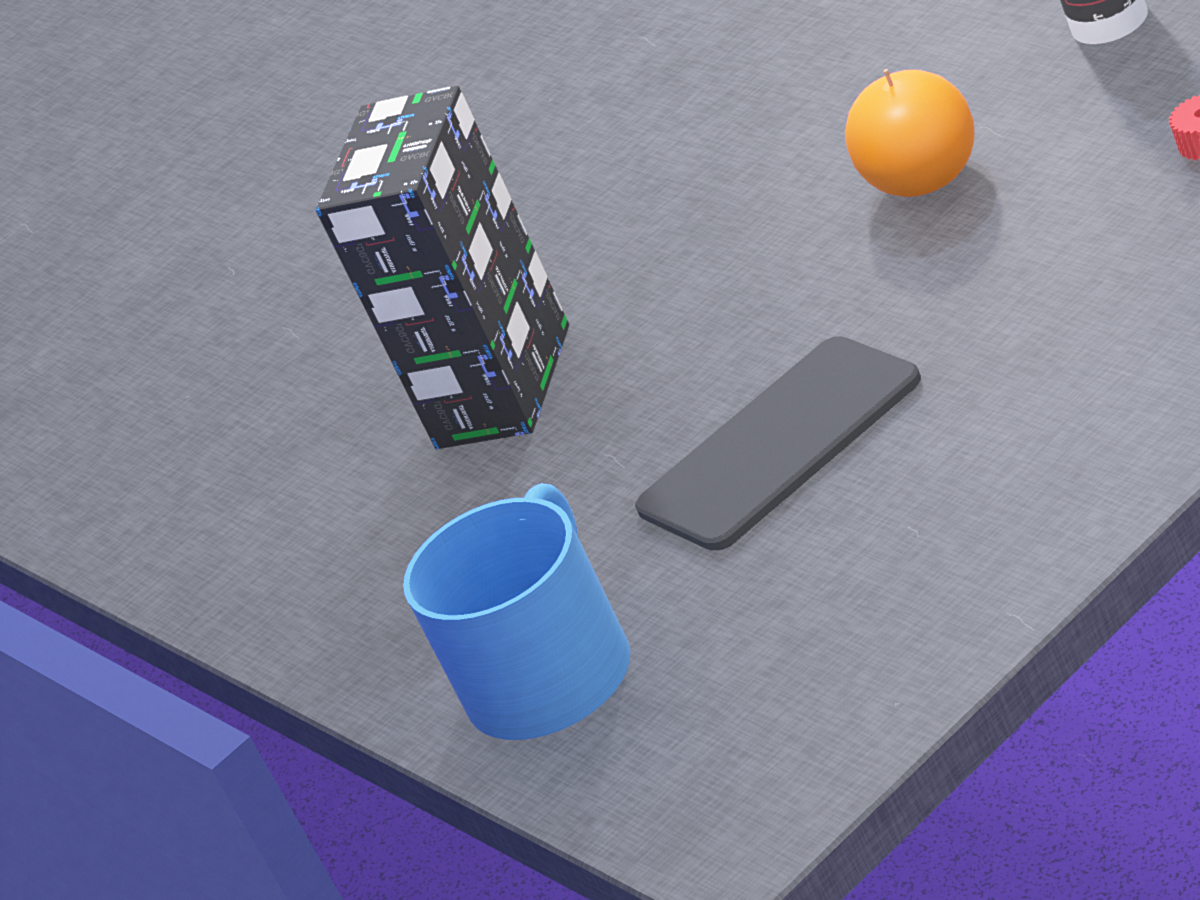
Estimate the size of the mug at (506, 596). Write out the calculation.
Real span ≈ 11.8 cm
Endpoints: (470, 511), (563, 728)
Span in pixels = √((563 − 470)² + (728 − 511)²) = 236 px
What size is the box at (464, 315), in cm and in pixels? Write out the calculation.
Real span ≈ 19.5 cm
Endpoints: (367, 105), (520, 434)
Span in pixels = √((520 − 367)² + (434 − 105)²) = 363 px
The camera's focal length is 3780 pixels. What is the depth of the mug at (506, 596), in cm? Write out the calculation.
Depth = focal length × real span / span in pixels = 3780 × 11.8 / 236 = 189.0 cm
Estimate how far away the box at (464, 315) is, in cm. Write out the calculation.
Depth = focal length × real span / span in pixels = 3780 × 19.5 / 363 = 203.1 cm
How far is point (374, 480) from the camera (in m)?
2.061
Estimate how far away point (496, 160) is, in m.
2.285
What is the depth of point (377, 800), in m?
2.917
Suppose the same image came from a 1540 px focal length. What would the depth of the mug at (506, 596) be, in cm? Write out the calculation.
Depth = focal length × real span / span in pixels = 1540 × 11.8 / 236 = 77.0 cm
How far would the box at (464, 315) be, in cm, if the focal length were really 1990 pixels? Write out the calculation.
Depth = focal length × real span / span in pixels = 1990 × 19.5 / 363 = 106.9 cm
